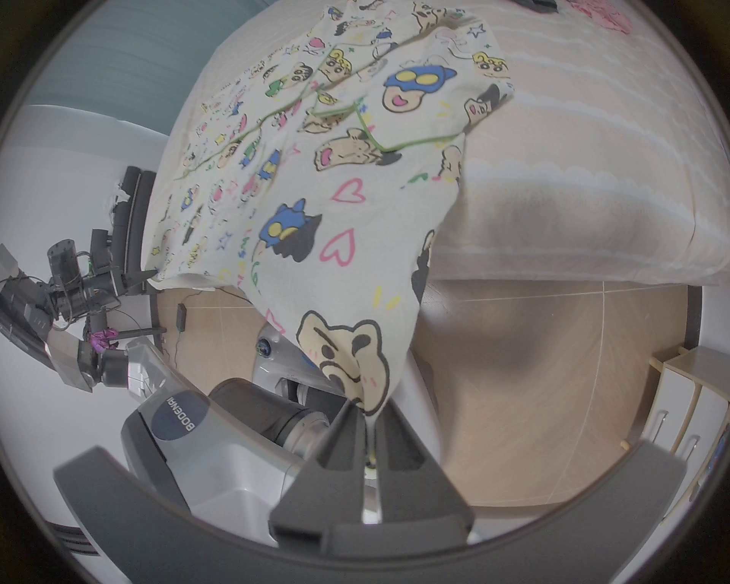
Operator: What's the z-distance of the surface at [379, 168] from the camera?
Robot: about 107 mm
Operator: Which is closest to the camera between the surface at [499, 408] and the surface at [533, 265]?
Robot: the surface at [533, 265]
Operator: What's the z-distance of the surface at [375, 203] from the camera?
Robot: about 100 mm
